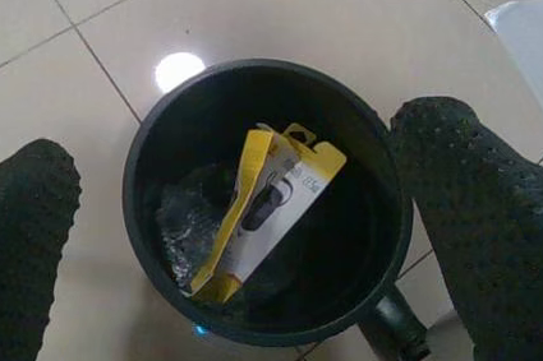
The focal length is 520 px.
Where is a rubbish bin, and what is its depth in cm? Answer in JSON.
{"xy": [235, 98], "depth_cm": 55.0}
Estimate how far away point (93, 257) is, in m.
0.678
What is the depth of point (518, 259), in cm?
6.6
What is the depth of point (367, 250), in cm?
50.6
